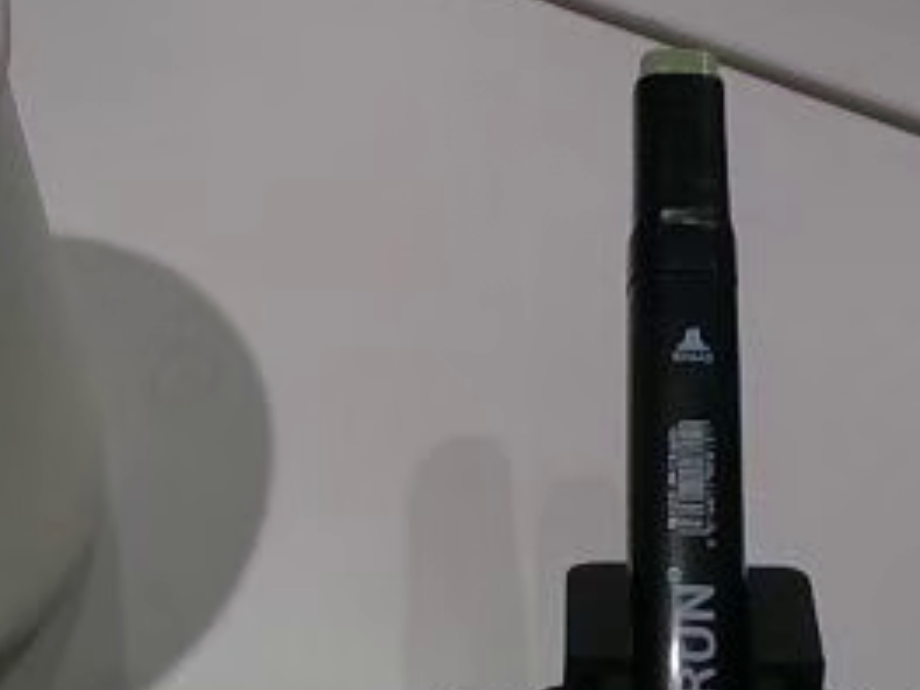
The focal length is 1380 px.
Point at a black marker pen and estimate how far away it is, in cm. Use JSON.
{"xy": [687, 523], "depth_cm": 15.8}
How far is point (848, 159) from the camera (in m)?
0.286
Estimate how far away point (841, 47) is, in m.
0.303
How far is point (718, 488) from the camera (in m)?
0.160
